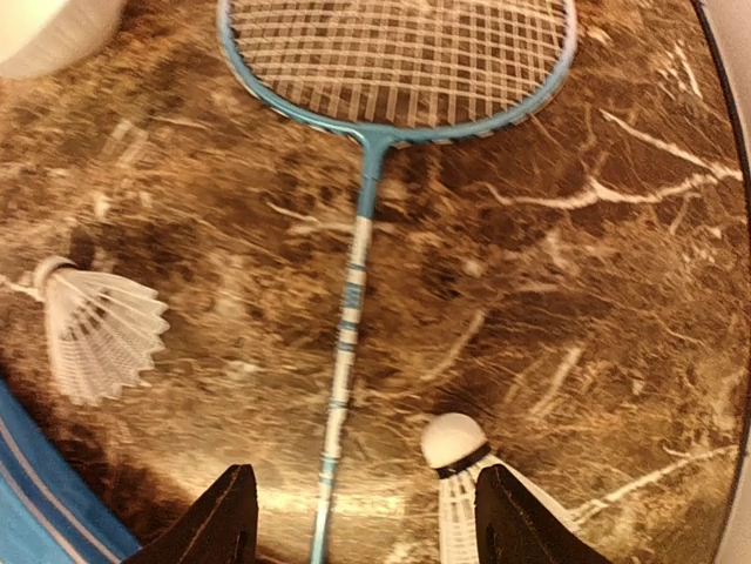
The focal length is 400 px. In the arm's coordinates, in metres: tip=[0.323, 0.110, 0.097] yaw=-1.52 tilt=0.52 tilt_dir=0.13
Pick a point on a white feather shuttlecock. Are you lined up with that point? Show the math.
White feather shuttlecock: pixel (106, 323)
Going straight down, the gripper lands at: (375, 411)
Offset right in the picture ≈ -0.142 m
Offset up in the picture ≈ 0.037 m
Picture right, in the arm's axes = (cos(yaw), sin(yaw)) = (cos(-1.52), sin(-1.52)) = (0.051, -0.999)
Picture up, in the arm's axes = (-sin(yaw), cos(yaw)) = (0.999, 0.051)
Move = offset right · picture right + offset up · picture up = -0.142 · (0.051, -0.999) + 0.037 · (0.999, 0.051) = (0.030, 0.144) m
New position = tip + move = (0.323, 0.110) + (0.030, 0.144) = (0.353, 0.254) m
Distance to move = √(0.030² + 0.144²) = 0.147 m
Lined up (within 0.02 m)? 0.147 ≥ 0.02, so no
